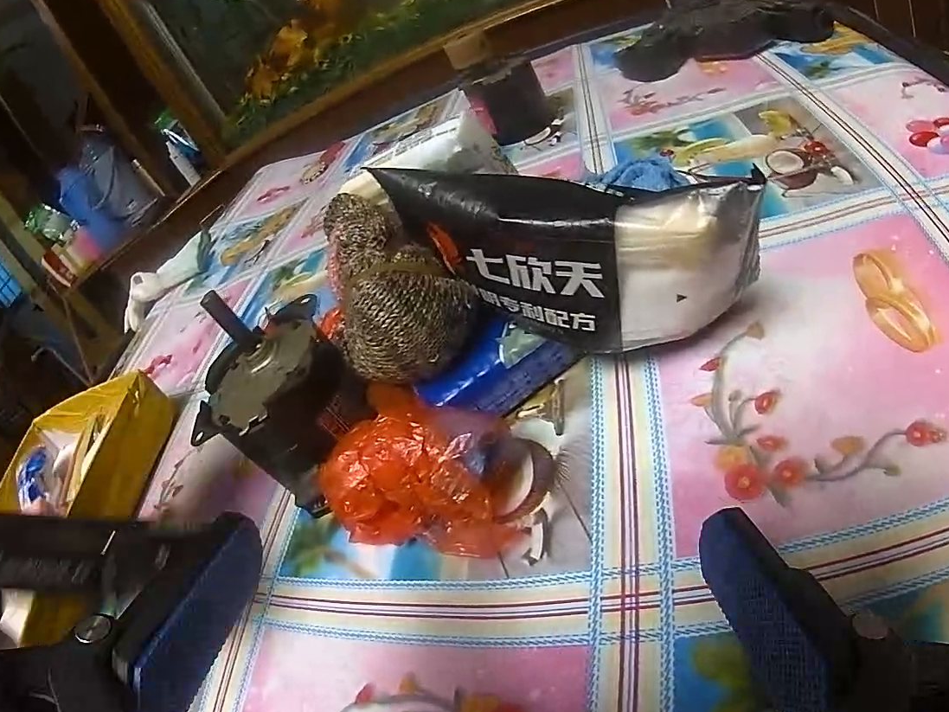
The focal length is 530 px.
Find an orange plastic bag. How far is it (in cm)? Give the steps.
Pixel: (419, 469)
Edges: (327, 459), (497, 479)
Apparent size = sqrt((497 - 327)**2 + (479 - 459)**2) = 171 px
True size ~ 5.6 cm
Depth = focal length * true size / apparent size = 530 * 5.6 / 171 = 17.4 cm
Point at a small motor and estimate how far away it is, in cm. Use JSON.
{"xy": [284, 390], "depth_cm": 17.1}
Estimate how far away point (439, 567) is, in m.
0.163
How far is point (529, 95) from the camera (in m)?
0.357
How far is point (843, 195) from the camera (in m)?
0.190
